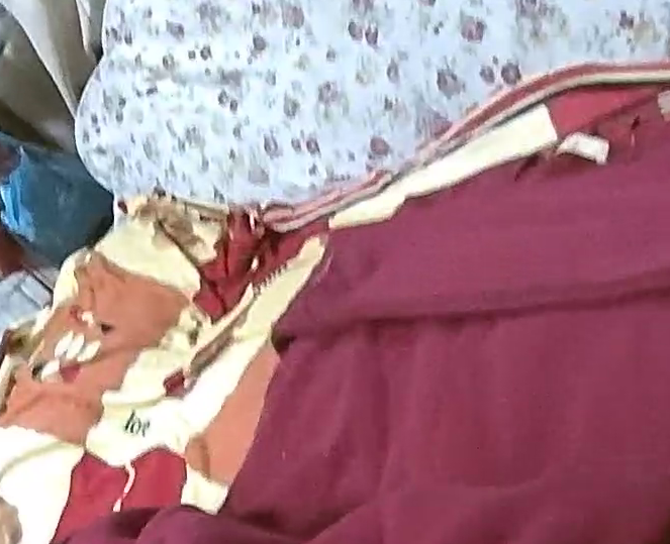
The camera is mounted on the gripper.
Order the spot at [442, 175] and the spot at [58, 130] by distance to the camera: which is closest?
The spot at [442, 175].

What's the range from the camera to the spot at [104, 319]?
Around 30.3 in.

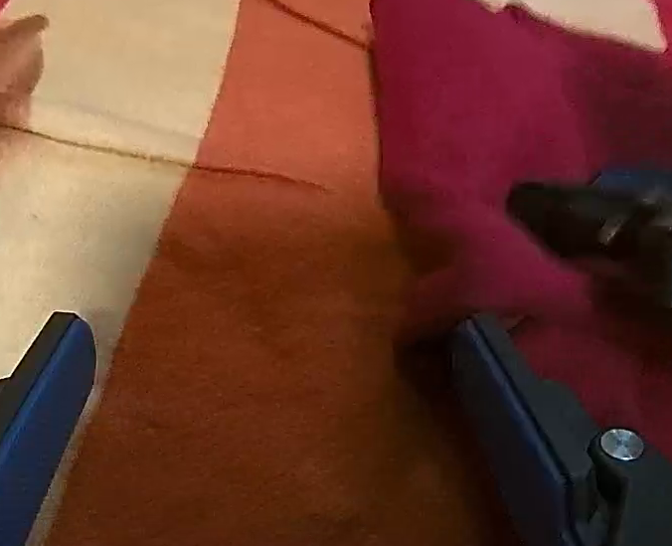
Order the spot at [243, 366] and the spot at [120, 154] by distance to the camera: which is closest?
The spot at [243, 366].

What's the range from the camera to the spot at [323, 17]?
Around 9.2 in.

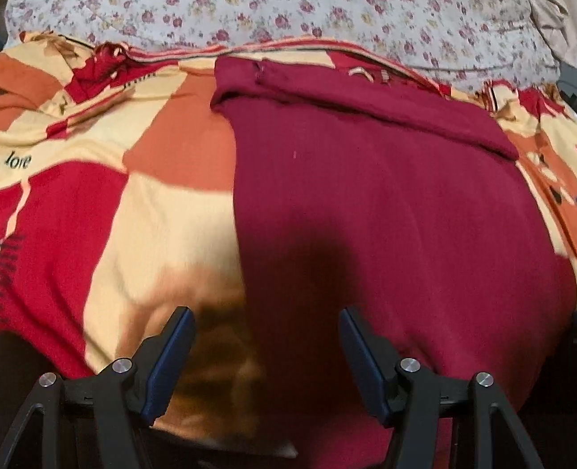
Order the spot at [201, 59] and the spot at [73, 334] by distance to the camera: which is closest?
The spot at [73, 334].

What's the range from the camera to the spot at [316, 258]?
Around 6.2 in.

